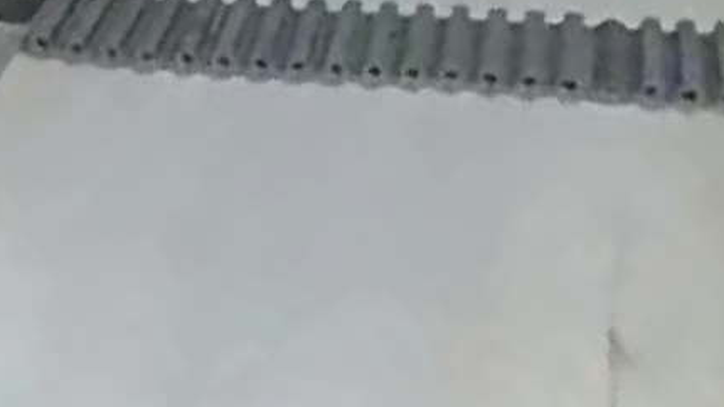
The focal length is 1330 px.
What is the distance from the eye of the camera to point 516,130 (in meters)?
1.320

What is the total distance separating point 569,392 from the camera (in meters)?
1.071

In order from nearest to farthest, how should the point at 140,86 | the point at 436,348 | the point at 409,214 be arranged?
the point at 436,348 → the point at 409,214 → the point at 140,86

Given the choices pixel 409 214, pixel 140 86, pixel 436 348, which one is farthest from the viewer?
pixel 140 86

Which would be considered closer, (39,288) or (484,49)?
(39,288)

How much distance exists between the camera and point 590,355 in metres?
1.096

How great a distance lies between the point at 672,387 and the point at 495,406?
146 millimetres

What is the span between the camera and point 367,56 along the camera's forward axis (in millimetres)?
1411

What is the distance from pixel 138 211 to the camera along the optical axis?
1216 mm

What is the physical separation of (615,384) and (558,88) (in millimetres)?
387

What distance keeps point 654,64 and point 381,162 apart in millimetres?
316

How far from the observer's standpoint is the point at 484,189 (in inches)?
49.11

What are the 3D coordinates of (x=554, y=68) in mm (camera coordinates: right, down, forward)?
(202, -142, 1400)

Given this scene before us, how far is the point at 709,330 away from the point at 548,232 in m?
0.163

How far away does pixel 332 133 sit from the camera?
131.9 centimetres

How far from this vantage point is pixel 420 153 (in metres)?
1.291

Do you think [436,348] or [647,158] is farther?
[647,158]

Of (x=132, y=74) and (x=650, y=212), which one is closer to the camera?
(x=650, y=212)

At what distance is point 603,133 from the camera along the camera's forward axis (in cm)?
130.4

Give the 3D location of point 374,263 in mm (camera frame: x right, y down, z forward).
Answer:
(11, 53, 1174)

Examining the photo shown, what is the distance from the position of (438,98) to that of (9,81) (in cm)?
45.4

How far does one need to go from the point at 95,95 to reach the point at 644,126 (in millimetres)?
555

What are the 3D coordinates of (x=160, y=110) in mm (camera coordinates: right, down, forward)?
(-205, -95, 1345)
